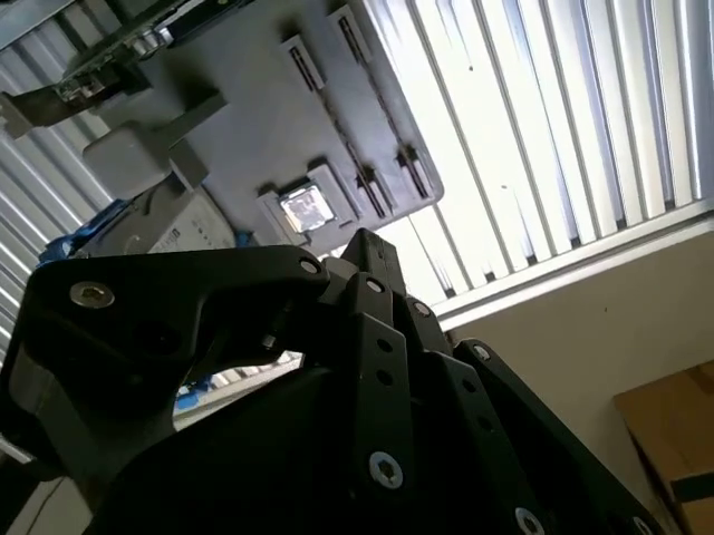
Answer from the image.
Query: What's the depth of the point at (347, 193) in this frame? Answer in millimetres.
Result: 354
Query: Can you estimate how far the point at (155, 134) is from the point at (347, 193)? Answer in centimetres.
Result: 16.7
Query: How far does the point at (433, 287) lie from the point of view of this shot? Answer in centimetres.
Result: 41.4
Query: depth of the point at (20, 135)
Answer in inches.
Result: 8.4
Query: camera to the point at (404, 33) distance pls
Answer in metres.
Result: 0.303
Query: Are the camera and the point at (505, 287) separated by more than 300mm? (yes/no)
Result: Yes
